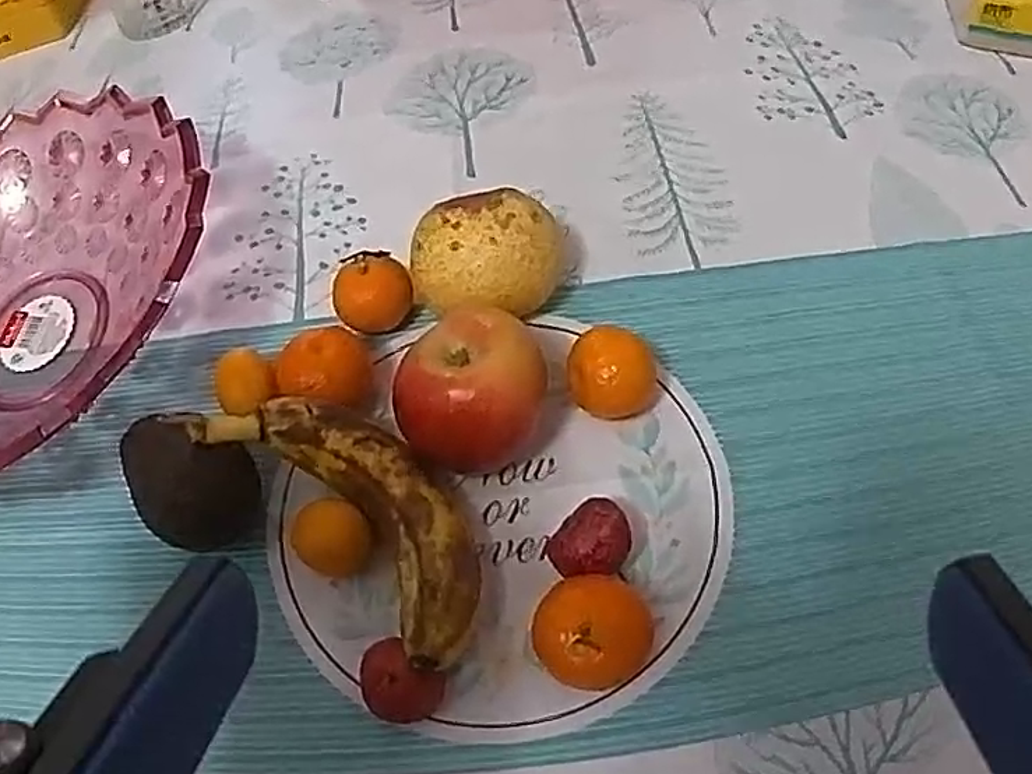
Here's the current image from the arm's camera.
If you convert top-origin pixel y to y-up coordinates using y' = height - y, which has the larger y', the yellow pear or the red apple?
the yellow pear

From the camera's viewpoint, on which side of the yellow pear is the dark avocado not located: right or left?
right

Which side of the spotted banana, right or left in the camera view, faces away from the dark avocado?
right

